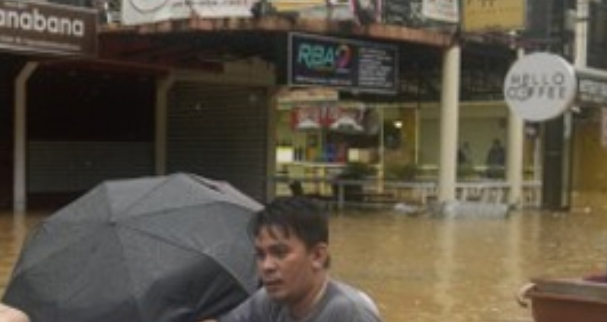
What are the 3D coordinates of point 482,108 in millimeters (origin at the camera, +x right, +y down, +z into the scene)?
(5556, -1616, 37294)

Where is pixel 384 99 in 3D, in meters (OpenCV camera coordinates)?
(2.02, -1.56, 29.91)

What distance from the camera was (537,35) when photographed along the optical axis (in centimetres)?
2583

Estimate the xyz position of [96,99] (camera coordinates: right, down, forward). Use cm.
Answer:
(-414, -126, 2273)

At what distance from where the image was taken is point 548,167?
78.6 feet

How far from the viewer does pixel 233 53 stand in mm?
22123

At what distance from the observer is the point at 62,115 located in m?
22.2

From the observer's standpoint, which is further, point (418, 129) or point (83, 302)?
point (418, 129)

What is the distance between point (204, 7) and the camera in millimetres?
17903

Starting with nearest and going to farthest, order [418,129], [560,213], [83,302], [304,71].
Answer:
1. [83,302]
2. [304,71]
3. [560,213]
4. [418,129]

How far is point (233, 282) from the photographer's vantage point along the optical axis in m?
5.30

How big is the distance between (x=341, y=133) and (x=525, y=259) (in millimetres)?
22051

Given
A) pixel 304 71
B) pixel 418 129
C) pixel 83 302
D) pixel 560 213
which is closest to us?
pixel 83 302

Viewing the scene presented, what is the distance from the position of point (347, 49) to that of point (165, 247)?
14.9m

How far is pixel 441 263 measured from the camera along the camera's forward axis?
516 inches

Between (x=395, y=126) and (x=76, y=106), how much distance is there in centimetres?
1785

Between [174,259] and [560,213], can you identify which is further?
[560,213]

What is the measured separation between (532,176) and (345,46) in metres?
13.5

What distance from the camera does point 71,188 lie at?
22.4 metres

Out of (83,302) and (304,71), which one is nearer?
(83,302)

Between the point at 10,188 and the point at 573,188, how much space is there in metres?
22.9

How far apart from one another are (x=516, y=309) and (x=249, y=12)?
30.7 feet

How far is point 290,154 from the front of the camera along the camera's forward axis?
3912 centimetres
